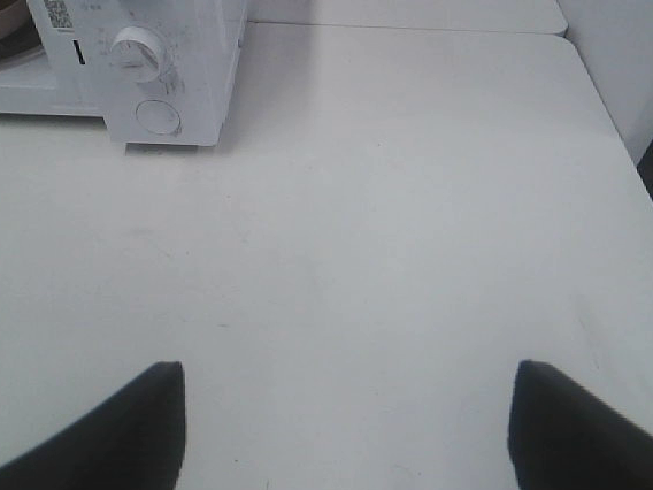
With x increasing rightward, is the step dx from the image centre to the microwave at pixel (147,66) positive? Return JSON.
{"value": "no"}

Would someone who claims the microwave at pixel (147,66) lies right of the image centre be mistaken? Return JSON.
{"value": "yes"}

